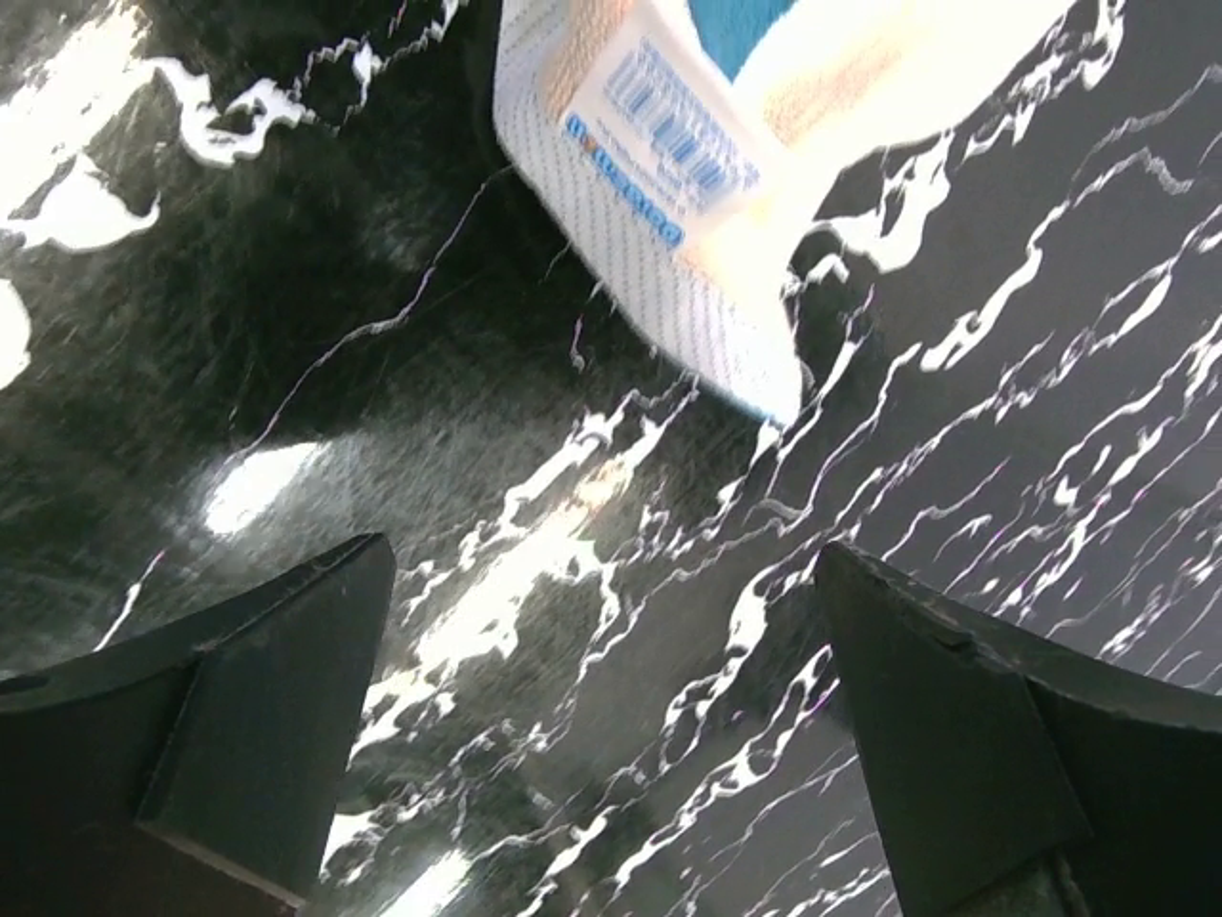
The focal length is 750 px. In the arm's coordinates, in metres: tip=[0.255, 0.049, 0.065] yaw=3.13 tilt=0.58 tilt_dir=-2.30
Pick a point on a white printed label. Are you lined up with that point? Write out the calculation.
White printed label: at (655, 119)
Where the gripper would land: (520, 453)
Gap right in the picture ~ 0.010 m
Gap up in the picture ~ 0.081 m
Picture right, in the arm's axes = (cos(yaw), sin(yaw)) = (cos(3.13), sin(3.13)) = (-1.000, 0.012)
Picture up, in the arm's axes = (-sin(yaw), cos(yaw)) = (-0.012, -1.000)
Move = gap right * picture right + gap up * picture up = 0.010 * (-1.000, 0.012) + 0.081 * (-0.012, -1.000) = (-0.011, -0.081) m
Target = tip + move = (0.255, 0.049) + (-0.011, -0.081) = (0.244, -0.032) m
Length of the move = sqrt((-0.011)**2 + (-0.081)**2) = 0.082 m
Lined up (within 0.02 m)? 0.082 >= 0.02, so no
